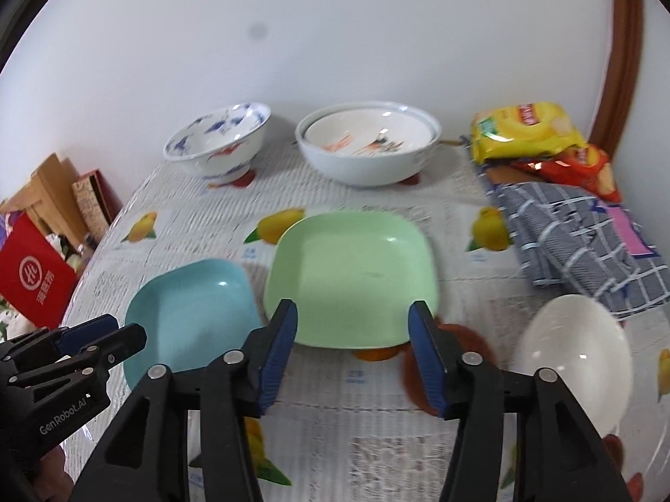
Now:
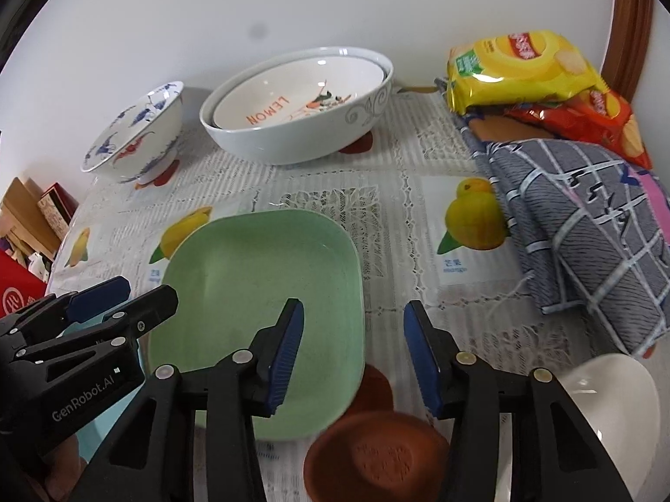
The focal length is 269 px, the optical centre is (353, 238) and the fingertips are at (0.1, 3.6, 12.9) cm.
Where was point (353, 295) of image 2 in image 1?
[424, 269]
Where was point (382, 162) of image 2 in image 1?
[428, 192]
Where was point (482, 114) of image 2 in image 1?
[495, 165]
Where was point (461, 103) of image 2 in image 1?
[481, 156]
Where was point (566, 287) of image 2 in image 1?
[550, 269]
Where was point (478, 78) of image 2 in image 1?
[494, 138]
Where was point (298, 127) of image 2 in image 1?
[377, 161]
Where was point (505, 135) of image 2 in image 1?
[510, 179]
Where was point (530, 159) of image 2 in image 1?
[525, 194]
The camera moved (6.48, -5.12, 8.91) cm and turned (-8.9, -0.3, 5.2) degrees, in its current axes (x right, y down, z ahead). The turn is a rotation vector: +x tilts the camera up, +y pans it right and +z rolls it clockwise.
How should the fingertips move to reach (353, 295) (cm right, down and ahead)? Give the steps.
In image 1: (424, 269)
Lens distortion: small
With the camera's turn undone = (424, 269) rotated by (8.9, 0.3, -5.2) degrees = (426, 221)
Disparity in y = 221 - 295 = -74 px
Pixels from centre = 221 - 238 = -17 px
Depth = (focal length × move down - pixels from centre × move ahead) / disparity = (269 × (-5.12) - (-17) × 8.91) / (-74) = (-1377.28 - (-151.47)) / (-74) = -1225.81 / (-74) = 16.6 cm
Right of the camera = (x - centre x) × depth / focal length = (353 - 353) × 16.6 / 269 = 0.0 cm
Down from the camera = (y - centre y) × depth / focal length = (295 - 238) × 16.6 / 269 = 3.5 cm
From the fingertips = (right, down, depth) - fingertips = (0.0, 3.5, 16.6) - (0.1, 3.6, 12.9) = (-0.1, -0.1, 3.7) cm
Between the fingers? no
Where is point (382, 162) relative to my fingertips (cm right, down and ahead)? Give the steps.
In image 1: (428, 192)
Lens distortion: too large to triangulate
Depth ≈ 23.5 cm
Right of the camera ≈ 2.6 cm
Down from the camera ≈ -6.9 cm
From the fingertips = (right, down, depth) - fingertips = (2.6, -6.9, 23.5) - (0.1, 3.6, 12.9) = (2.5, -10.5, 10.6) cm
Between the fingers? no
